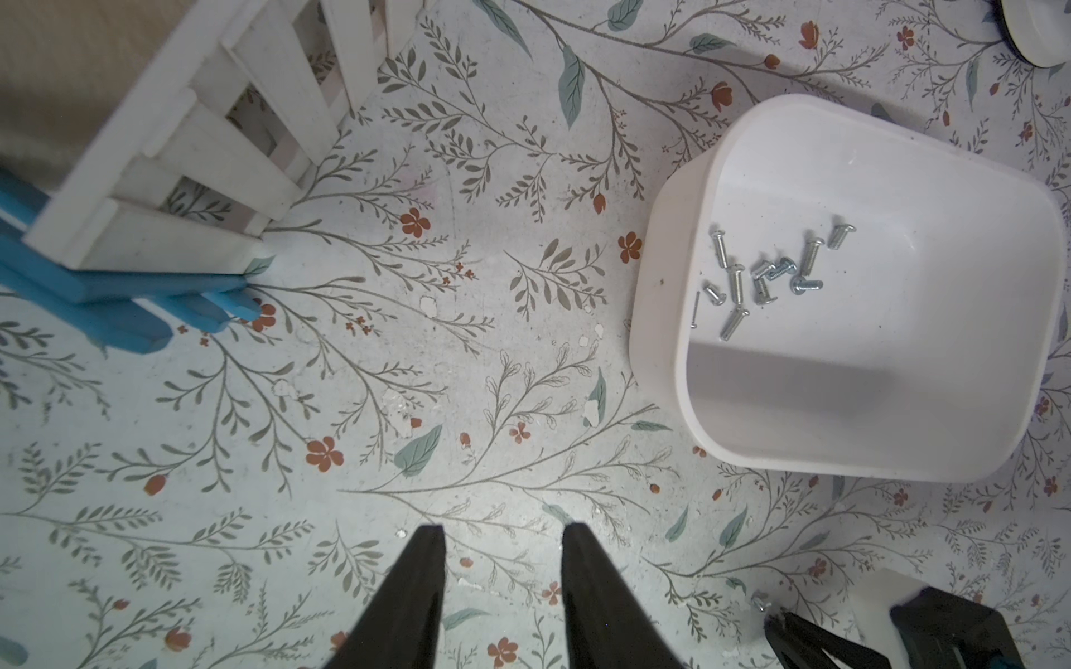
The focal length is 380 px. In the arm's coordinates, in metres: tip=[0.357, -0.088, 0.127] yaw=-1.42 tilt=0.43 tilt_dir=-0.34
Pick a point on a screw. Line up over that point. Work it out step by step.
Screw: pixel (742, 312)
Going straight down, the gripper lands at: (465, 406)
Offset right in the image ≈ 0.176 m
Offset up in the image ≈ 0.049 m
Image right, in the arm's axes = (cos(yaw), sin(yaw)) = (cos(-1.42), sin(-1.42)) = (0.150, -0.989)
Image up, in the arm's axes = (-sin(yaw), cos(yaw)) = (0.989, 0.150)
Move = offset right × image right + offset up × image up = 0.176 × (0.150, -0.989) + 0.049 × (0.989, 0.150) = (0.075, -0.167) m
Target = tip + move = (0.357, -0.088) + (0.075, -0.167) = (0.432, -0.255) m
Distance to move = √(0.075² + (-0.167)²) = 0.183 m
Already lined up (within 0.02 m)? 0.183 ≥ 0.02, so no
